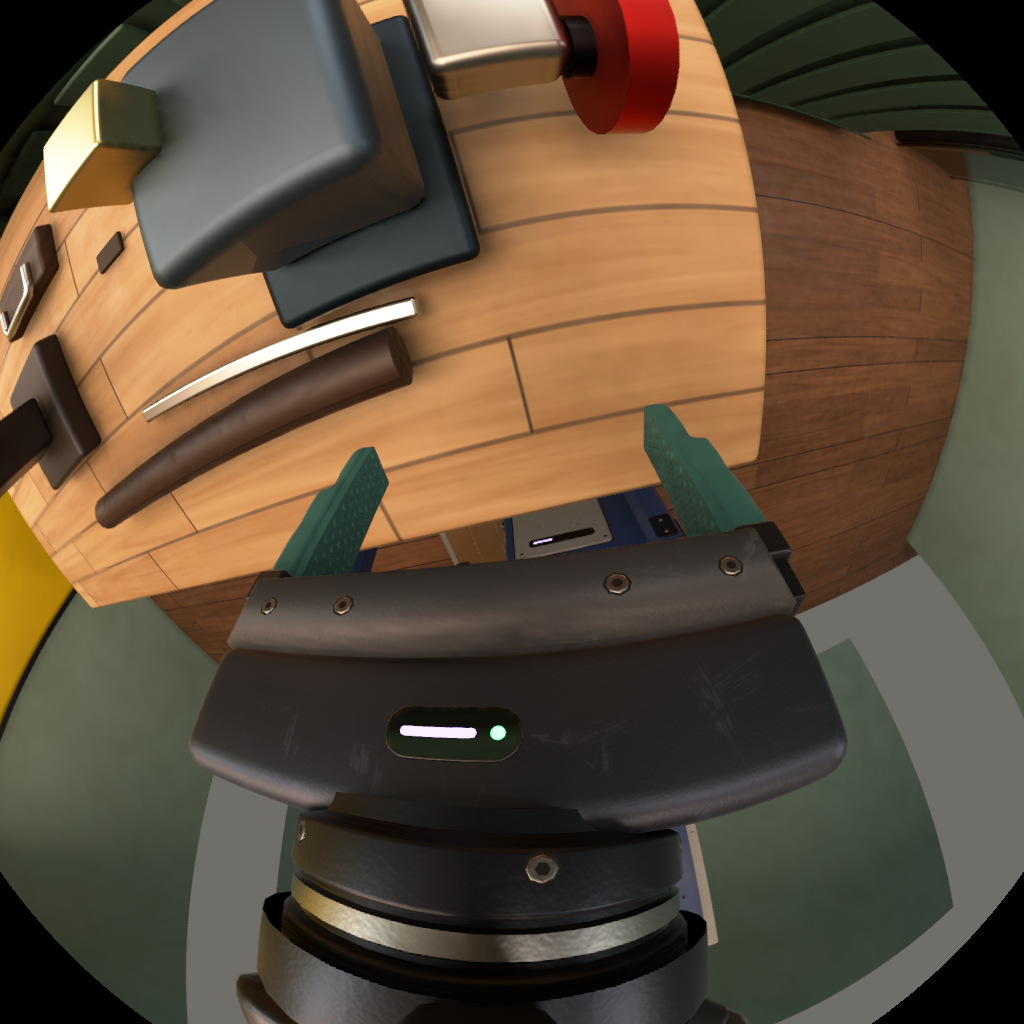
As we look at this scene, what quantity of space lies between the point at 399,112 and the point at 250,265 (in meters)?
0.11

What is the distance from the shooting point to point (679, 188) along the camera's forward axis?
17.9cm

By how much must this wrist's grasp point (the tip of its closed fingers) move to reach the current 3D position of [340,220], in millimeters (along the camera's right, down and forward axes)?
(-78, -108, -25)

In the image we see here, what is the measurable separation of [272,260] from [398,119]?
0.316ft

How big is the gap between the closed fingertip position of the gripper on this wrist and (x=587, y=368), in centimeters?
15.4

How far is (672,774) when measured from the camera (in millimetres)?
34

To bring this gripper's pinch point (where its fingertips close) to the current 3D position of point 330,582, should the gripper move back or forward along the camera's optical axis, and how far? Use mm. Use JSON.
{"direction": "back", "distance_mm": 79}

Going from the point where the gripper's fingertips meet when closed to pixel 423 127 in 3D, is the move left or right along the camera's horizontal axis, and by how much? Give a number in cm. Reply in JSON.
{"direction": "left", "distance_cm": 4.8}

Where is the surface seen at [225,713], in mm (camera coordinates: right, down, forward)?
(-52, 36, 47)

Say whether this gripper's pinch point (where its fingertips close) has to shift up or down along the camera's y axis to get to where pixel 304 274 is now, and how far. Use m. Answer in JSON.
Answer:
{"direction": "up", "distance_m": 0.119}

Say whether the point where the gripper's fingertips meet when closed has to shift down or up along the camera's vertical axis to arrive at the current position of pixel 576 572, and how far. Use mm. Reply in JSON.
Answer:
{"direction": "down", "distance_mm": 38}

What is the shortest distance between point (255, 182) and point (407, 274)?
0.407 feet

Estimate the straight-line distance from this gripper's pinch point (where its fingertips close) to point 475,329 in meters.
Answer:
0.14

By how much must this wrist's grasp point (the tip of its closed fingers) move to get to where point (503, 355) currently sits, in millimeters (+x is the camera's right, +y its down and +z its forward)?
(-4, -86, 108)

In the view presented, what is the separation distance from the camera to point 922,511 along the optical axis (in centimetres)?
157.0

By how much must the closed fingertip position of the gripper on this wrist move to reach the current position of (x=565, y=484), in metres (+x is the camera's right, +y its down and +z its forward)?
(0.049, 0.003, 0.179)

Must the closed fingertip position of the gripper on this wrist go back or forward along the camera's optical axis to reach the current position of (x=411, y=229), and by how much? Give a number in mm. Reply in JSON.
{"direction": "forward", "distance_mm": 19}

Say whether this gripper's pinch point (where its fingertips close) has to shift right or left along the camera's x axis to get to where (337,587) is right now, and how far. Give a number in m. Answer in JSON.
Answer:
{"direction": "left", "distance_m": 0.034}

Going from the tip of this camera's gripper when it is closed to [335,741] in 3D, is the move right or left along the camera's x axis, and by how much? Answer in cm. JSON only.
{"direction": "left", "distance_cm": 2.4}

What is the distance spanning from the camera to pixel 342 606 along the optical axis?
65 millimetres
